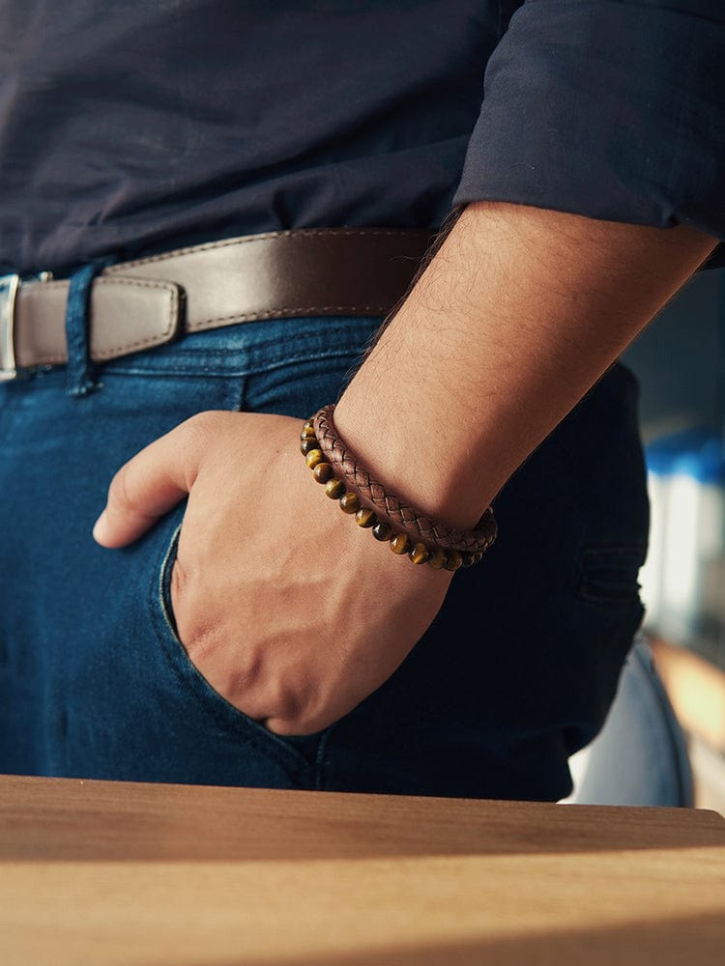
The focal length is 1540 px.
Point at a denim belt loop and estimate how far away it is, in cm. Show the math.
Position in the image: (80, 328)
Edge pixels: (76, 397), (85, 265)
Size in the image = sqrt((85 - 76)**2 + (397 - 265)**2) = 132 px
Actual size ~ 5.5 cm
Distance from the camera = focal length * actual size / size in the image = 1540 * 5.5 / 132 = 64.2 cm
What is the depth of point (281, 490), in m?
0.556
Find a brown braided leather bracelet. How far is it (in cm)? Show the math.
Position in the image: (393, 508)
Edge pixels: (301, 437), (477, 562)
Size in the image = sqrt((477 - 301)**2 + (562 - 437)**2) = 216 px
Actual size ~ 7.6 cm
Distance from the camera = focal length * actual size / size in the image = 1540 * 7.6 / 216 = 54.2 cm
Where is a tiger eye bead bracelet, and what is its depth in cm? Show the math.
Position in the image: (373, 519)
Edge pixels: (300, 447), (456, 569)
Size in the image = sqrt((456 - 300)**2 + (569 - 447)**2) = 198 px
Actual size ~ 7.0 cm
Distance from the camera = focal length * actual size / size in the image = 1540 * 7.0 / 198 = 54.4 cm
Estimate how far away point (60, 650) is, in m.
0.627
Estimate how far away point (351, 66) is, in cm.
60.3
